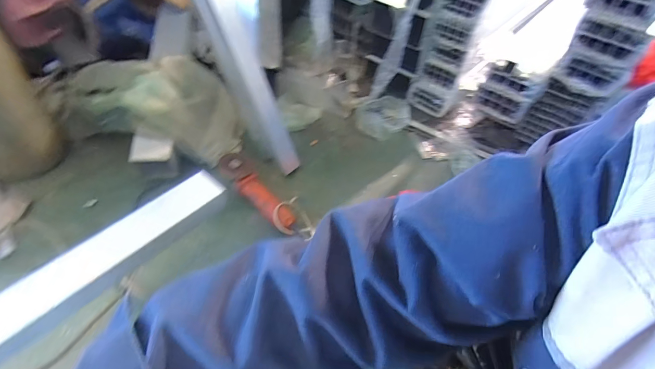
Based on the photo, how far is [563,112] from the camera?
929 millimetres

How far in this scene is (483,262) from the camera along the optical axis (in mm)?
201

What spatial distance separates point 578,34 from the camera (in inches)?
29.85

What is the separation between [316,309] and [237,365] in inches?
2.46

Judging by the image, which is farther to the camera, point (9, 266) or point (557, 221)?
point (9, 266)

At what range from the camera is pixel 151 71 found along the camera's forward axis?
3.231 ft

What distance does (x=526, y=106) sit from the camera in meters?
0.94

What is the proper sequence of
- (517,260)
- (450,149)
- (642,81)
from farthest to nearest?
(450,149), (642,81), (517,260)

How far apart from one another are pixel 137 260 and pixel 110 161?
758 mm

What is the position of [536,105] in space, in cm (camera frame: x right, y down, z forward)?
(57.1, -21.5, 93.2)

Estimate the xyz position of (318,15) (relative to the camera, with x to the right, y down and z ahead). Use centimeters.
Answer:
(-2.9, -54.6, 110.3)

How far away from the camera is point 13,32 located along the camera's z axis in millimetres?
1145

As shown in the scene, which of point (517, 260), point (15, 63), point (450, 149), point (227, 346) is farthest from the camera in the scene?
point (450, 149)

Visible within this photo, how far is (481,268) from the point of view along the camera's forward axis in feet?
0.66

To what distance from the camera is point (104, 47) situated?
4.042 ft

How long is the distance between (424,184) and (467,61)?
39.3 centimetres

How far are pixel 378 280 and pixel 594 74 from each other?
2.896 feet

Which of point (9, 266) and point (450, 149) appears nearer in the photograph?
point (9, 266)

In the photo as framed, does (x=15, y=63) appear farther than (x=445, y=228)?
Yes

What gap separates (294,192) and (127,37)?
0.87 metres

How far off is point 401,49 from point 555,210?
937 mm

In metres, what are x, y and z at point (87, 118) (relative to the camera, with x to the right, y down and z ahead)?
(-0.724, -0.199, 1.031)

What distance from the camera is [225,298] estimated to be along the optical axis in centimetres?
24.8
